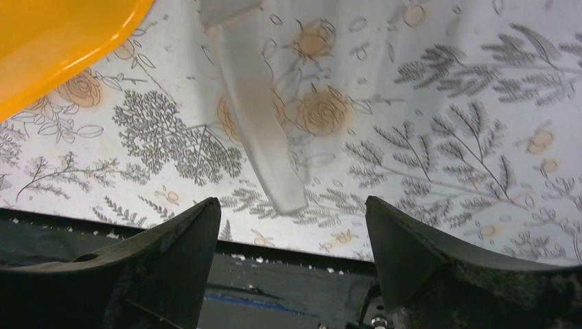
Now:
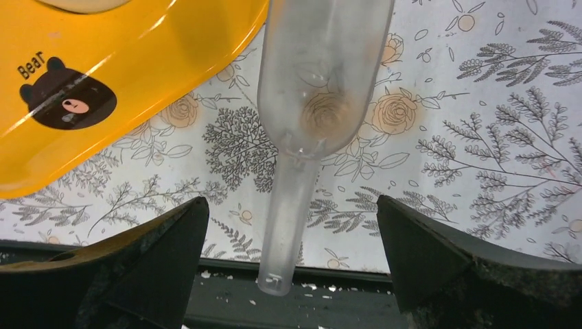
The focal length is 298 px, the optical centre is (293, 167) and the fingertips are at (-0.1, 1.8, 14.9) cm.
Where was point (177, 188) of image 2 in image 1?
[97, 167]
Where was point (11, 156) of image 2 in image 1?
out of view
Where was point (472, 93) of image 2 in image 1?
[409, 100]
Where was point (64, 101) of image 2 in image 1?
out of view
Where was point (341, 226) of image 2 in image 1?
[266, 213]
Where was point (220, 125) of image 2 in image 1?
[129, 108]
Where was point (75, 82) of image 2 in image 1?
out of view
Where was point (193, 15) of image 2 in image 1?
out of view
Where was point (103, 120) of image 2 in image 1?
out of view
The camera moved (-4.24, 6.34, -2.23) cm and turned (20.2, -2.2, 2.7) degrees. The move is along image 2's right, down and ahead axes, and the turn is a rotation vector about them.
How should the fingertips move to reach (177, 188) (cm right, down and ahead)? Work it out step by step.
Match in image 1: (97, 167)
Lens distortion: small
With the camera's turn undone = (97, 167) rotated by (-20.2, 2.2, -2.7) degrees = (103, 285)
Shift in y = 285 - 188 = 97 px
Pixels from centre = 285 - 167 = 118 px
Depth = (focal length * move down - pixels from centre * move ahead) / shift = (298 * 6.34 - 118 * (-2.23)) / 97 = (1889.32 - (-263.14)) / 97 = 2152.46 / 97 = 22.2 cm
Right of the camera = (x - centre x) * depth / focal length = (177 - 293) * 22.2 / 298 = -8.6 cm
Down from the camera = (y - centre y) * depth / focal length = (188 - 167) * 22.2 / 298 = 1.6 cm
From the fingertips = (right, down, depth) - fingertips = (-8.6, 1.6, 22.2) - (-0.1, 1.8, 14.9) = (-8.5, -0.2, 7.3) cm
Would closing now pinch that exact spot? no
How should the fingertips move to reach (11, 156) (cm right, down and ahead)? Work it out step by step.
Match in image 1: out of view, so can't triangulate
Estimated depth: about 20.1 cm
Right of the camera: about -19.3 cm
Down from the camera: about -0.8 cm
From the fingertips = (right, down, depth) - fingertips = (-19.3, -0.8, 20.1) - (-0.1, 1.8, 14.9) = (-19.2, -2.6, 5.2) cm
Would closing now pinch that exact spot? no
